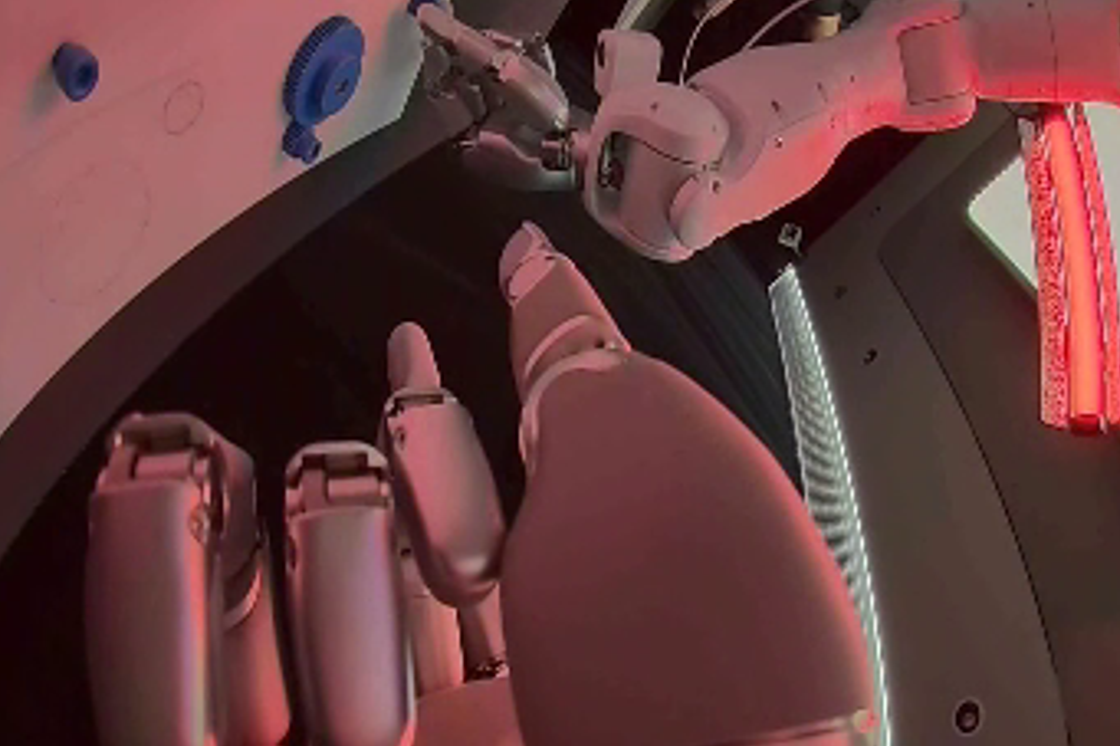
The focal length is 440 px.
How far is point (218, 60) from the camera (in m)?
0.15
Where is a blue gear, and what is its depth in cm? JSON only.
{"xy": [323, 73], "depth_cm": 22.1}
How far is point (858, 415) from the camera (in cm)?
175.8
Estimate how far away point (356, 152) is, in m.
0.39
